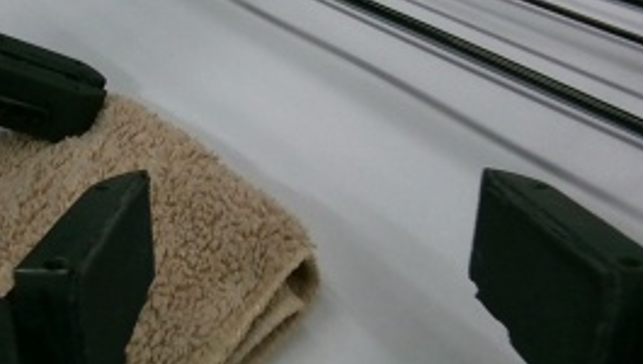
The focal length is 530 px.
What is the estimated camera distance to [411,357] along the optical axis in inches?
5.55

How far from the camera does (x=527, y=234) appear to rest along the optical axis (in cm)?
8.5

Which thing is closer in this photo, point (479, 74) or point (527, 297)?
point (527, 297)

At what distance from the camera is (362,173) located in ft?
0.56

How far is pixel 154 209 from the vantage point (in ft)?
0.51

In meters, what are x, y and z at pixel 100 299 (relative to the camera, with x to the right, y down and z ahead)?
(-0.030, 0.016, 0.070)

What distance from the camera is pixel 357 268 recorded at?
156 millimetres

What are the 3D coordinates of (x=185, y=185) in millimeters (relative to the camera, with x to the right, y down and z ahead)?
(-41, 1, 156)

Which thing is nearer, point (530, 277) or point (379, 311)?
point (530, 277)

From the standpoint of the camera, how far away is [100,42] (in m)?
0.23

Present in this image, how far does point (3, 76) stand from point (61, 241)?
0.403 ft

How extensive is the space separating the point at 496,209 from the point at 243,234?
70mm

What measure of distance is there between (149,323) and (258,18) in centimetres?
13.8

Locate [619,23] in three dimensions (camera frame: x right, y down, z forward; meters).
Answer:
(0.103, -0.055, 0.192)

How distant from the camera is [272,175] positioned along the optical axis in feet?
0.58

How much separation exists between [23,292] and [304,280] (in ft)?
0.29

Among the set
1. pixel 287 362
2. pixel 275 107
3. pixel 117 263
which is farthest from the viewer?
pixel 275 107

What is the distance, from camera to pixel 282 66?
0.20 m

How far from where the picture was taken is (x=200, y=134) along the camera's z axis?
19.0 cm

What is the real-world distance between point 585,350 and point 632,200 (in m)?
0.10

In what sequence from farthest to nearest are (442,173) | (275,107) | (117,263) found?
(275,107) → (442,173) → (117,263)

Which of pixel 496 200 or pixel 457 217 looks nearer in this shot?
pixel 496 200

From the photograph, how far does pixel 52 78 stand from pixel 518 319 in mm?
158
